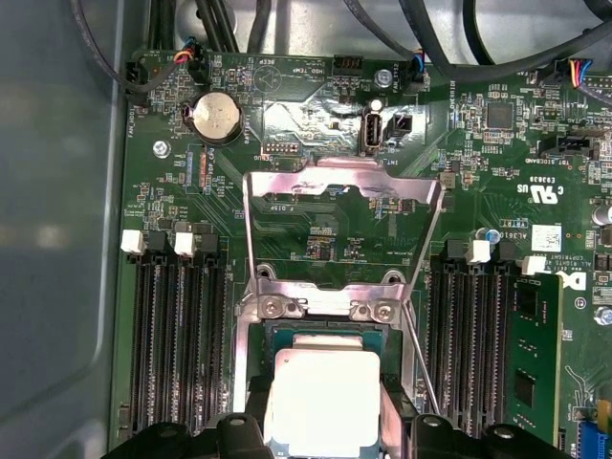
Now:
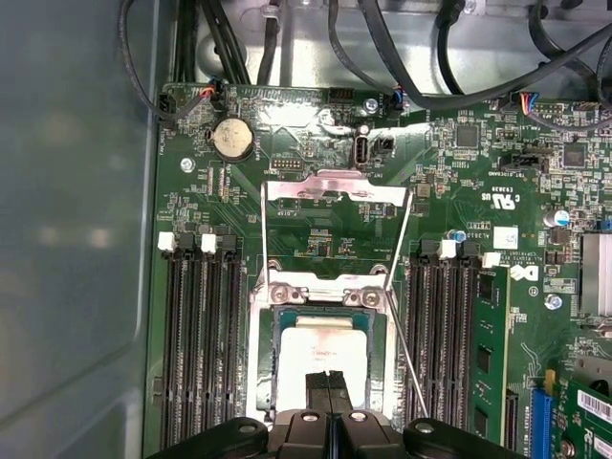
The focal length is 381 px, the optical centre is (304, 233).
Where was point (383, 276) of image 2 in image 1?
[399, 285]
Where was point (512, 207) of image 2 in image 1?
[554, 200]
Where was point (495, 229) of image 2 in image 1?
[534, 227]
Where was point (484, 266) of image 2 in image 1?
[524, 273]
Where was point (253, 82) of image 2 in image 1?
[243, 50]
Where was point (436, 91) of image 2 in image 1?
[461, 62]
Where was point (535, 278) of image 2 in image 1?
[583, 287]
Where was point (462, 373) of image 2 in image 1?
[494, 402]
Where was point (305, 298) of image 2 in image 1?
[303, 311]
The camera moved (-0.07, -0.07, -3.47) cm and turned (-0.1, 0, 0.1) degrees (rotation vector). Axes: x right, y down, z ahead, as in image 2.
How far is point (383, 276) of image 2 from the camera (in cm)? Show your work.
Same point in image 1: (399, 285)
Lens distortion: small
Without the rotation = (399, 285) rotated by (0.1, 0, -0.1) degrees = (399, 284)
Parallax in x = 399 − 383 = 16 px
Pixels from centre = 399 − 304 = 95 px
Depth = (focal length × move right − pixels from centre × move ahead) ÷ parallax = (381 × (-0.07) − 95 × (-3.47)) ÷ 16 = (-26.67 − (-329.65)) ÷ 16 = 302.98 ÷ 16 = 18.9 cm
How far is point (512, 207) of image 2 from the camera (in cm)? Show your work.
Same point in image 1: (554, 200)
Lens distortion: small
Without the rotation = (554, 200) rotated by (0.1, 0, -0.1) degrees = (554, 199)
Parallax in x = 554 − 512 = 42 px
Pixels from centre = 554 − 304 = 250 px
Depth = (focal length × move right − pixels from centre × move ahead) ÷ parallax = (381 × (-0.07) − 250 × (-3.47)) ÷ 42 = (-26.67 − (-867.5)) ÷ 42 = 840.83 ÷ 42 = 20.0 cm
